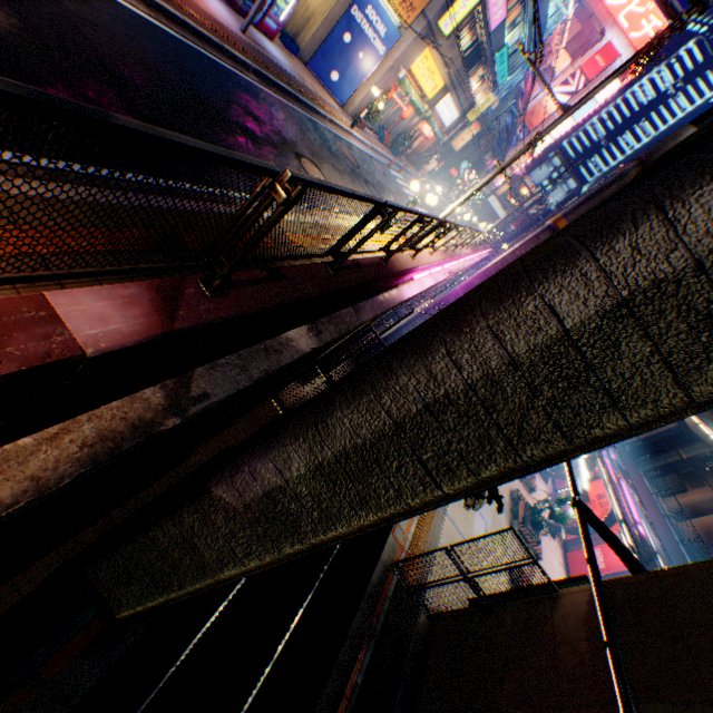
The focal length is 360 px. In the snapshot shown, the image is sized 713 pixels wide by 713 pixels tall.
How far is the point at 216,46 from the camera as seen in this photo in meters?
10.4

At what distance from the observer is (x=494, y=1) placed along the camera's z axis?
1958 cm

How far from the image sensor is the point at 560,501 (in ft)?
75.8

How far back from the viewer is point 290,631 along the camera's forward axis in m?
10.2

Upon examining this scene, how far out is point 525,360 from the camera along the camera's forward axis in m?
2.71

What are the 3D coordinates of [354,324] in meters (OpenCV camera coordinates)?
(-0.03, -0.62, 6.94)

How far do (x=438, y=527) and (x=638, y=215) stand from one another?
1723 cm

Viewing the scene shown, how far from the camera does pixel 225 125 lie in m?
8.35

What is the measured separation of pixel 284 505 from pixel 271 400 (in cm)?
919

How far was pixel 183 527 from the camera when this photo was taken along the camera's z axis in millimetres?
5156

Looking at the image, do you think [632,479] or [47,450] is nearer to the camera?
[47,450]

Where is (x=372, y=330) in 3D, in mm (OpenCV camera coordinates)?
(498, -808, 11000)

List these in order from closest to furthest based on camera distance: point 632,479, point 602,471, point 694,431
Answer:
1. point 602,471
2. point 632,479
3. point 694,431

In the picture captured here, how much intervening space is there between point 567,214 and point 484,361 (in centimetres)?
1407

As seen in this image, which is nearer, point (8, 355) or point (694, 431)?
point (8, 355)

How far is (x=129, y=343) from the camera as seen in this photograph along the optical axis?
2.47 metres

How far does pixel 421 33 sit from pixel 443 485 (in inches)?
929

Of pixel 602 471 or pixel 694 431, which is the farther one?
pixel 694 431

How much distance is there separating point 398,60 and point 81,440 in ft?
78.0

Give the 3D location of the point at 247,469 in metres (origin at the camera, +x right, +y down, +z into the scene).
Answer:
(-1.31, 1.36, 4.29)

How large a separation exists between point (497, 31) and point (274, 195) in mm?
29529

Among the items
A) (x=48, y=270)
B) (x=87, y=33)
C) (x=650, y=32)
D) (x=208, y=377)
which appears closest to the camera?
(x=48, y=270)

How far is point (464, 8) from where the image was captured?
17891mm
